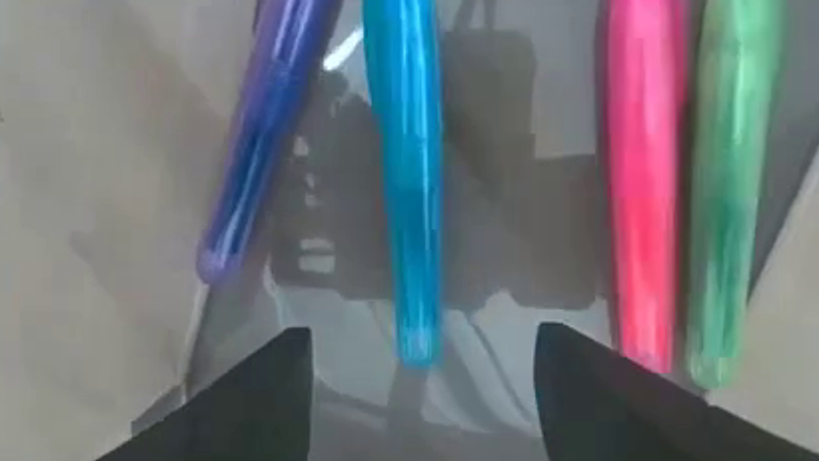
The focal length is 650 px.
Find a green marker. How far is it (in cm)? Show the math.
Position in the image: (732, 158)
Opposite edges: (692, 161), (763, 170)
Span in pixels = √((763 − 692)² + (170 − 161)²) = 72 px
Physical span ≈ 1.4 cm
Depth = focal length × physical span ÷ span in pixels = 650 × 1.4 ÷ 72 = 12.6 cm
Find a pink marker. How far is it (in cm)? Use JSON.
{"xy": [642, 158], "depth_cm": 13.2}
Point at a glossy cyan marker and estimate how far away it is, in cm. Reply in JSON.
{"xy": [408, 138], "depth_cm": 13.0}
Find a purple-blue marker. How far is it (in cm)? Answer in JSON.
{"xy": [272, 78], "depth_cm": 14.3}
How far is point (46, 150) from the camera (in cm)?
16.1
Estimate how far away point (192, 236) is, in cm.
16.1
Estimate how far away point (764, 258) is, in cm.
14.2
